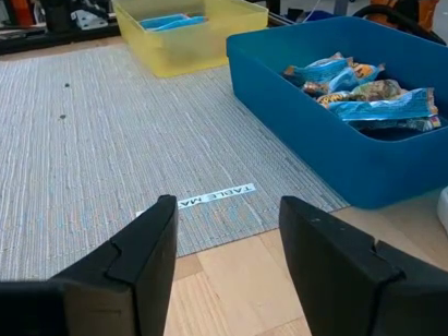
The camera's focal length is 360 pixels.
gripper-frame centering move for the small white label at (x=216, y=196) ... 0.6 centimeters to the right; 8.1 centimeters down
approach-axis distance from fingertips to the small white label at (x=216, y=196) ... 16.0 centimeters
